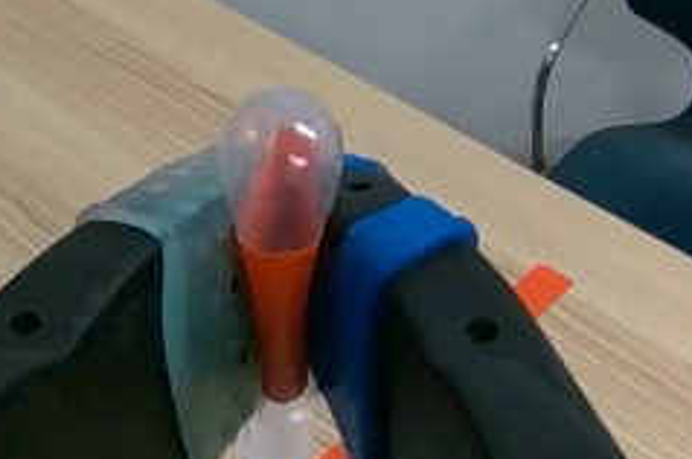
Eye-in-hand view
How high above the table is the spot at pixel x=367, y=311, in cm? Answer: It's 28.6 cm up.
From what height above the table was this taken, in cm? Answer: The camera is at 35.5 cm.
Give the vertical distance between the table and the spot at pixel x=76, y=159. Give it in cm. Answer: Its height is 0.0 cm.
